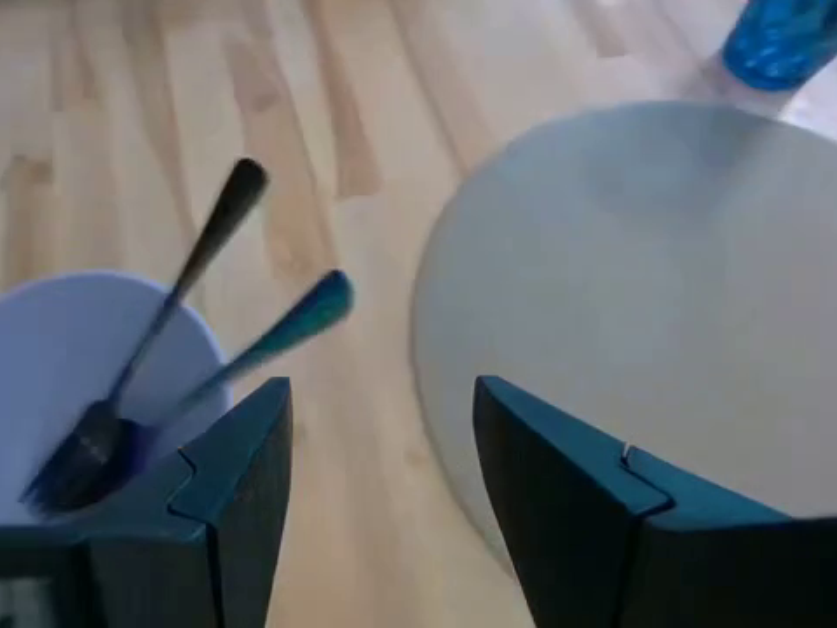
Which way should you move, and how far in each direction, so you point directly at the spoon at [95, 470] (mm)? Approximately 134 mm left and 117 mm down.
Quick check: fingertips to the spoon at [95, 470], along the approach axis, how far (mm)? Around 137 mm forward.
